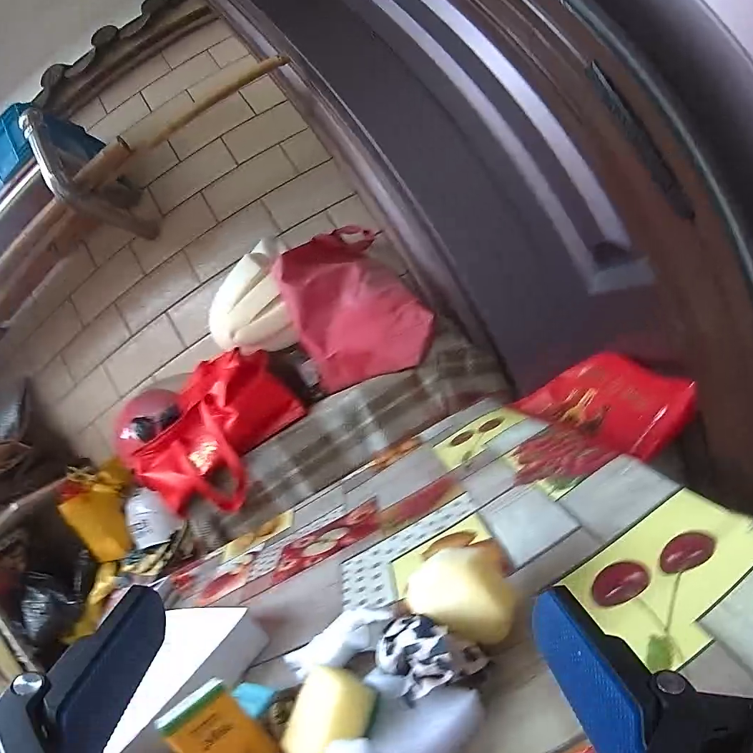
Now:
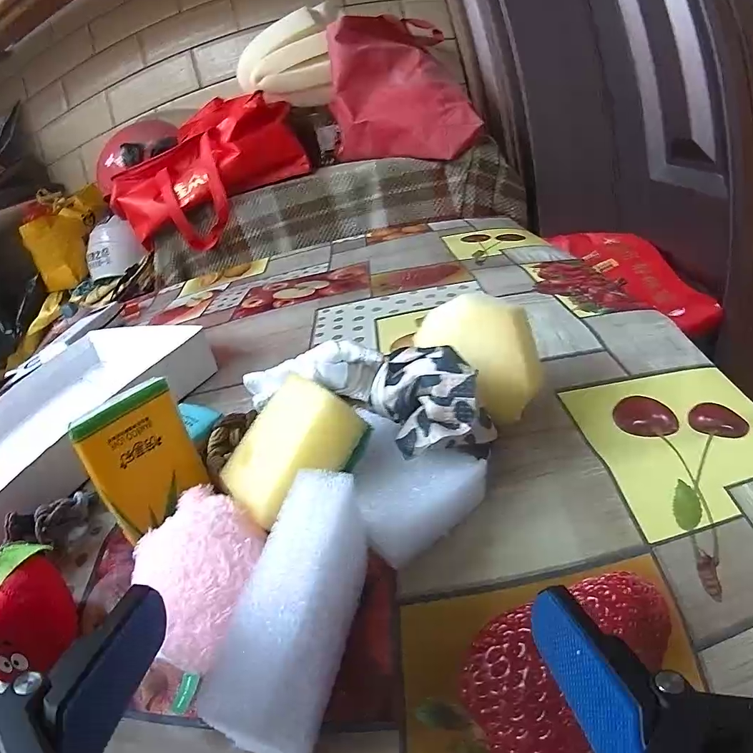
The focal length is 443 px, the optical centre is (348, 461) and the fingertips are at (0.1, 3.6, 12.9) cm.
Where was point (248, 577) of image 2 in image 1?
out of view
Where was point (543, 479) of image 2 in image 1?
[531, 682]
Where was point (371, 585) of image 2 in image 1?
out of view
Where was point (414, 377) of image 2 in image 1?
[402, 648]
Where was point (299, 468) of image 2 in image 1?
[331, 739]
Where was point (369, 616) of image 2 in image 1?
out of view
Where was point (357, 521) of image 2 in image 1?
out of view
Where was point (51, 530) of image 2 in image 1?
out of view
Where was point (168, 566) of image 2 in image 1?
out of view
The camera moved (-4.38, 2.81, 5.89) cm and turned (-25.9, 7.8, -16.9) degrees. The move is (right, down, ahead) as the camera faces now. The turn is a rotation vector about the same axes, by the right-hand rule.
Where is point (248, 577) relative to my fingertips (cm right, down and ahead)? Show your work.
Same point in image 1: out of view, so can't triangulate
Estimated depth ≈ 13.5 cm
Right of the camera ≈ -3.2 cm
Down from the camera ≈ 3.7 cm
Offset = (right, down, depth) − fingertips = (-3.2, 3.7, 13.5) − (0.1, 3.6, 12.9) = (-3.3, 0.1, 0.6) cm
If I closed now, would that point be between the fingertips? maybe
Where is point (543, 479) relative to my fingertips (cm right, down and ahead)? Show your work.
Same point in image 1: (531, 682)
Lens distortion: noticeable, but triangulation still works here
Without the rotation = (531, 682) rotated by (25.9, -7.8, 16.9) degrees = (413, 492)
Parallax in x = 413 − 543 = -130 px
Pixels from centre = 413 − 348 = 65 px
Depth = (focal length × move right − pixels from centre × move ahead) ÷ parallax = (443 × (-4.38) − 65 × 5.89) ÷ (-130) = (-1940.34 − 382.85) ÷ (-130) = -2323.19 ÷ (-130) = 17.9 cm
Right of the camera ≈ 8.5 cm
Down from the camera ≈ 0.8 cm
Offset = (right, down, depth) − fingertips = (8.5, 0.8, 17.9) − (0.1, 3.6, 12.9) = (8.4, -2.8, 5.0) cm
If I closed now, would that point be between the fingertips? no
